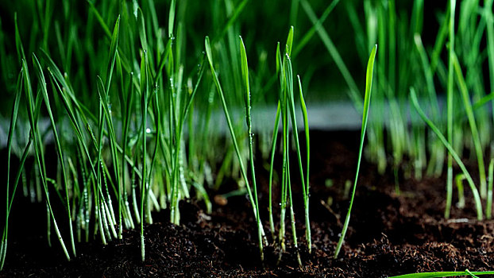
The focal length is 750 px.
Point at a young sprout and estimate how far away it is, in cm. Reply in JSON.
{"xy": [361, 144], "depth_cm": 35.9}
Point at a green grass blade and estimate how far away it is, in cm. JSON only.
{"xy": [250, 138], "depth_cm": 36.0}
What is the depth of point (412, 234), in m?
0.436
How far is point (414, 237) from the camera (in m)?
0.432
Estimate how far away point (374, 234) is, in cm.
43.8
